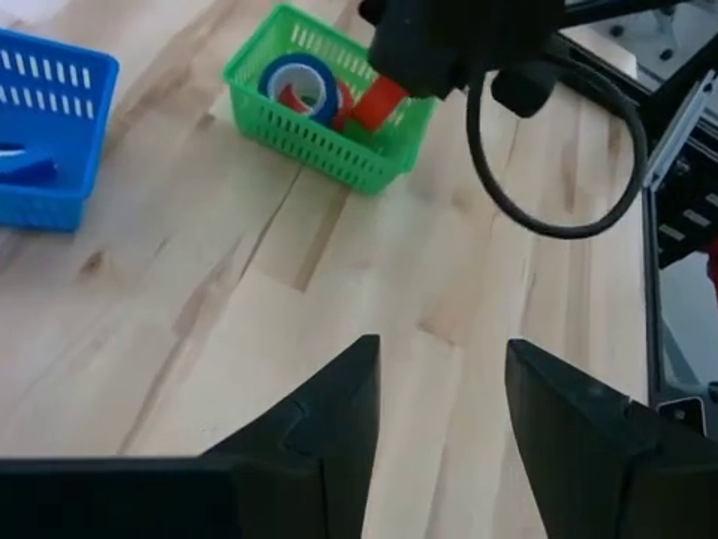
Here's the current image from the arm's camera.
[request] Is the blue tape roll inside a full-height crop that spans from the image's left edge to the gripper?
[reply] yes
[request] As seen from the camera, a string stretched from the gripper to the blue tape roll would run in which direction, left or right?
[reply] left
